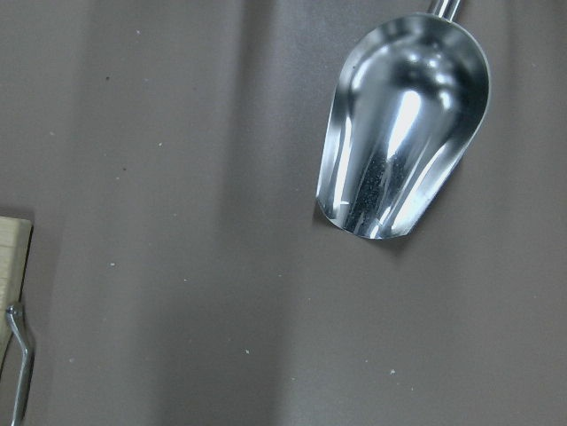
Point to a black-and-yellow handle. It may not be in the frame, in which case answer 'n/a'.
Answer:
n/a
What's the z-distance of the spot at (300, 291) from the camera? Measure in m.
Answer:
About 0.298 metres.
what is distance of the spot at (477, 224) to the camera
Measure in m.
Answer:
About 0.296 metres.
Checking: how far is the metal scoop seen at (403, 124) from the spot at (66, 370)? Measure in m. It may not be in the frame, in which case answer 'n/a'.
Answer:
About 0.300 metres.
